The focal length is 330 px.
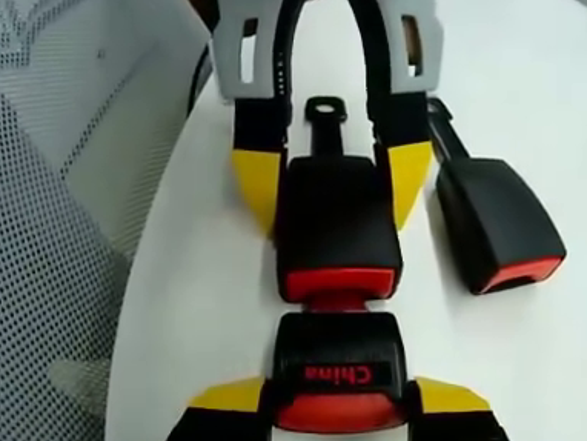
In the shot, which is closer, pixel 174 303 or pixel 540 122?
pixel 174 303

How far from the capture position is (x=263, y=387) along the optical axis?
0.10 metres

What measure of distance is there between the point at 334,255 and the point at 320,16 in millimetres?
347

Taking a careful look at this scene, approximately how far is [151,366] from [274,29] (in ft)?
0.53

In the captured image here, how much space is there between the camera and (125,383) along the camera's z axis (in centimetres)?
13.2

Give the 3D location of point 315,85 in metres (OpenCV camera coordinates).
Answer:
(0.017, -0.112, 0.254)

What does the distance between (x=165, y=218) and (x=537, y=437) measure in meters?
0.24

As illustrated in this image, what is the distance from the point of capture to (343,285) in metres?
0.14

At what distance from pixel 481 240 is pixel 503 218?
18mm

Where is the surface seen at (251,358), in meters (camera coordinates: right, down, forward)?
(-0.020, 0.063, 0.139)

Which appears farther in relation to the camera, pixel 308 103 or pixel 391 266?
pixel 308 103

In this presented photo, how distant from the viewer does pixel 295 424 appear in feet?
0.33

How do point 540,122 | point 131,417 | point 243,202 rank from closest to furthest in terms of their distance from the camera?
1. point 131,417
2. point 243,202
3. point 540,122

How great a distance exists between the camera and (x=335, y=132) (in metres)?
0.21

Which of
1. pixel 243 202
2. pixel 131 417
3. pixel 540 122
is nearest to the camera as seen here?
pixel 131 417

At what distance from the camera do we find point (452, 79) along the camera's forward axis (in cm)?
25.9

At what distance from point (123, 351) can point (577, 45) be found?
2.505 feet

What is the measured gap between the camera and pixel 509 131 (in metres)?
0.22

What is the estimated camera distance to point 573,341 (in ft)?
0.40

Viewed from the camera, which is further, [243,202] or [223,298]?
[243,202]

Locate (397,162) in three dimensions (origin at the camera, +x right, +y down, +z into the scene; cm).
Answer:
(4.9, -2.8, 14.9)

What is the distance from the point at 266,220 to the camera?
0.16m

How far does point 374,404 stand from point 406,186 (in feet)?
0.34
